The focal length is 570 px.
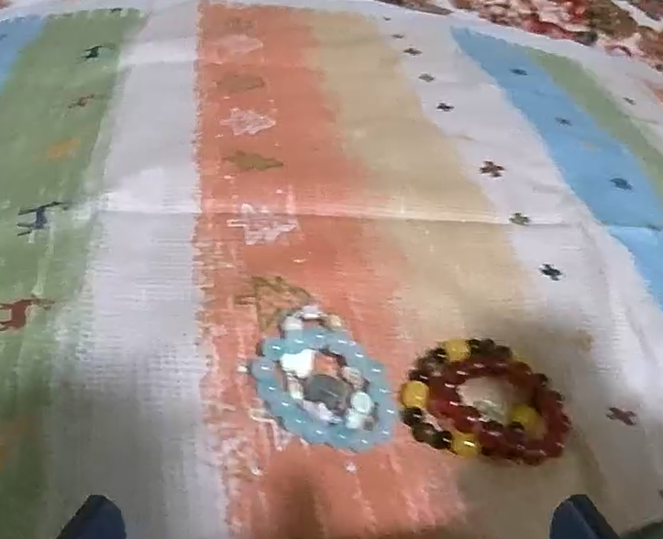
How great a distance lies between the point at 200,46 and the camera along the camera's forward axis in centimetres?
52.8

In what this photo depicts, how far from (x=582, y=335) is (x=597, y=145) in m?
0.295

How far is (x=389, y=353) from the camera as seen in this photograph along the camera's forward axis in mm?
295

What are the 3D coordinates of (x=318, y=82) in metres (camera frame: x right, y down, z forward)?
(-0.012, -0.177, 0.512)

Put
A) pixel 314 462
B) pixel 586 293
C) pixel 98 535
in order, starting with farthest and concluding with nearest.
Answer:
pixel 586 293 → pixel 314 462 → pixel 98 535

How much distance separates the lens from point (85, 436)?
227 millimetres

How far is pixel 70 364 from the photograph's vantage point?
0.253m

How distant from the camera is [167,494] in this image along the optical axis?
215 millimetres

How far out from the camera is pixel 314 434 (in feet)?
0.821

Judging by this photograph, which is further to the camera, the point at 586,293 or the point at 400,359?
the point at 586,293

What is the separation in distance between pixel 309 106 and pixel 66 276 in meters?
0.264

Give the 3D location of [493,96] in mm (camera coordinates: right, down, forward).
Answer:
(169, -187, 562)

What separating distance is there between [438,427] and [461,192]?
209 mm

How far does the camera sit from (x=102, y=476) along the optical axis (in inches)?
8.46

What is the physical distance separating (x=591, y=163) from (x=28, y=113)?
0.509 m

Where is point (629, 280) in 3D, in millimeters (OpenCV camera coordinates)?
(221, 2, 379)

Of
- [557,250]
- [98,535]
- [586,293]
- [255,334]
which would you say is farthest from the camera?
[557,250]

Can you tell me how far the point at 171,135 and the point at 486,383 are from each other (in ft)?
0.943

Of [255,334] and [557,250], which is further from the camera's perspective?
[557,250]

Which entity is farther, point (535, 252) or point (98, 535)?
point (535, 252)

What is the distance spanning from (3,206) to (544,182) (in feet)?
1.363

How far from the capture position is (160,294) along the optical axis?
296mm

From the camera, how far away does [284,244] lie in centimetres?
34.2
